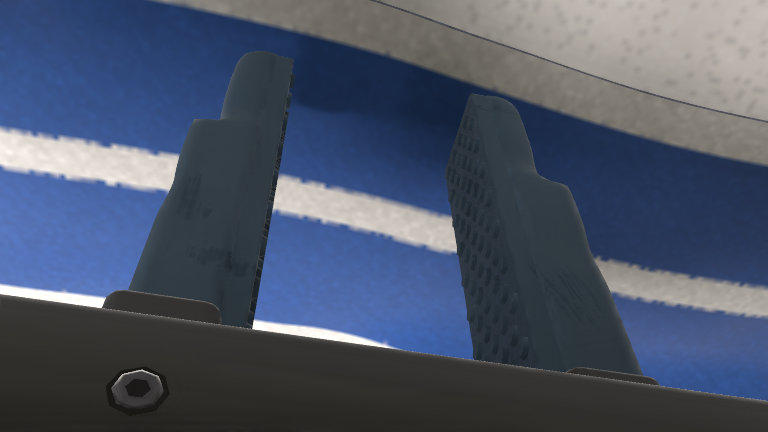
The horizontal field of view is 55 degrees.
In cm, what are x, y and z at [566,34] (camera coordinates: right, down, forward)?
(4.0, -4.0, 16.0)

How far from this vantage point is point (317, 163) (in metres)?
0.18

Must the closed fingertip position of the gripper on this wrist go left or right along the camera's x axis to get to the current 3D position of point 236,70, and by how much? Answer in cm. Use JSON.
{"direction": "left", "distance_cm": 2.5}

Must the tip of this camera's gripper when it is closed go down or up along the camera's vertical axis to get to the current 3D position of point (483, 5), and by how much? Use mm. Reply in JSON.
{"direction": "up", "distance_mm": 24}

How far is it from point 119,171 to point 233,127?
7.5 centimetres

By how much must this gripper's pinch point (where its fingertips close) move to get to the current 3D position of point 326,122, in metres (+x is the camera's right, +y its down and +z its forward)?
(-0.011, -0.001, 0.020)

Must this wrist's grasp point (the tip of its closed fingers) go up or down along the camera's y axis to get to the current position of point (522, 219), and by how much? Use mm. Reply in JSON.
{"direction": "down", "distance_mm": 21}

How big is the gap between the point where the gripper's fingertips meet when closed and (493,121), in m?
0.03

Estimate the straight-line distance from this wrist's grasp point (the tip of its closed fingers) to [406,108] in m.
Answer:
0.02

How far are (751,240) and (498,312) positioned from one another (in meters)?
0.12

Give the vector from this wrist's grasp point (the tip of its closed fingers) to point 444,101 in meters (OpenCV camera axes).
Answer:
(0.016, -0.006, 0.017)

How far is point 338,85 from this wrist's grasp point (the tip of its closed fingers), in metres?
0.02

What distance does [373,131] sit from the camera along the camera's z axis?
0.17 m

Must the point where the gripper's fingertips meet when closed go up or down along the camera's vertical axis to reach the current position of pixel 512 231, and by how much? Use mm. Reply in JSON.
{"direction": "down", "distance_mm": 23}

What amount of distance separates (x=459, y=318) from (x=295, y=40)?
0.308 feet

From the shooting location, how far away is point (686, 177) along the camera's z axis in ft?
0.60

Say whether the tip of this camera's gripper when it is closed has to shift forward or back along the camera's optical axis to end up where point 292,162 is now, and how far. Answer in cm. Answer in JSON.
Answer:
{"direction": "forward", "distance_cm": 2.6}

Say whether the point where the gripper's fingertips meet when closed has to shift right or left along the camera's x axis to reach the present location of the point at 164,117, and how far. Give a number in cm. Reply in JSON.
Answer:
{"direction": "left", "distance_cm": 4.9}

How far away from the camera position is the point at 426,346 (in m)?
0.21

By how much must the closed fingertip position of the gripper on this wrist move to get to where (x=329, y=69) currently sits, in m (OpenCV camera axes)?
(-0.010, -0.012, 0.011)
